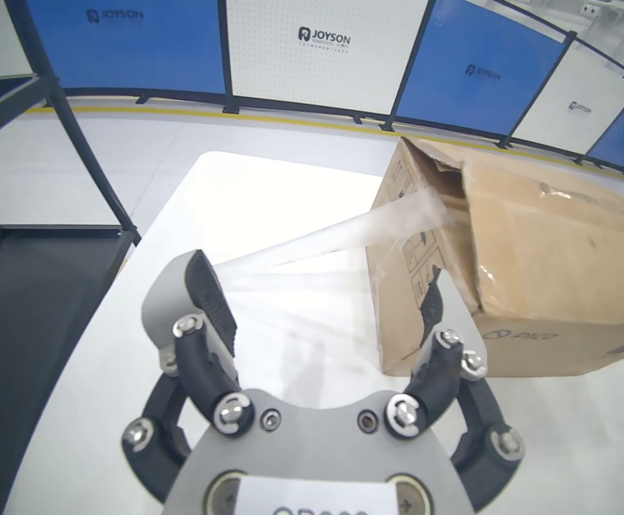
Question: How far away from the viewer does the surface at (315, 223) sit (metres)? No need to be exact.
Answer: 0.4

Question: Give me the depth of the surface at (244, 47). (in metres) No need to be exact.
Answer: 1.7

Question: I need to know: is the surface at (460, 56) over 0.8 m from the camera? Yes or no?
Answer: yes

